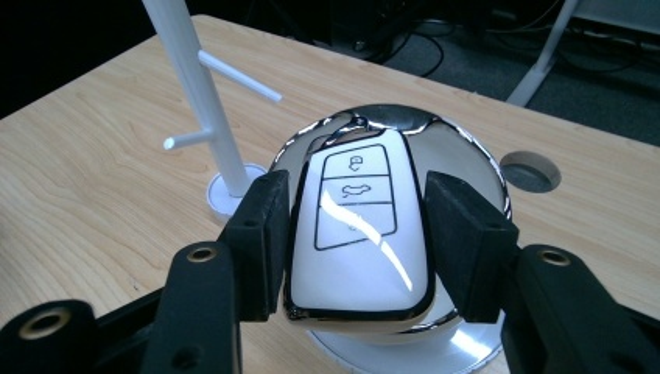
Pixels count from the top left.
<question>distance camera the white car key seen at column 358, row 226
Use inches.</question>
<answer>Approximately 3.8 inches</answer>
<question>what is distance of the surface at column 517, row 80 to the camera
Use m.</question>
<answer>Approximately 1.413 metres</answer>
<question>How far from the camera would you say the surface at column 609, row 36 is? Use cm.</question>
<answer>Approximately 150.9 centimetres</answer>
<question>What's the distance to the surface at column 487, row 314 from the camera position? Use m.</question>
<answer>Approximately 0.078 metres</answer>
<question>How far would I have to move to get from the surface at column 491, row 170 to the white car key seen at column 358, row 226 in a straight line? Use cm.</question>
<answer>Approximately 10.9 centimetres</answer>
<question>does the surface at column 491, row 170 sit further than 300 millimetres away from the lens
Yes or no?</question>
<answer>No</answer>
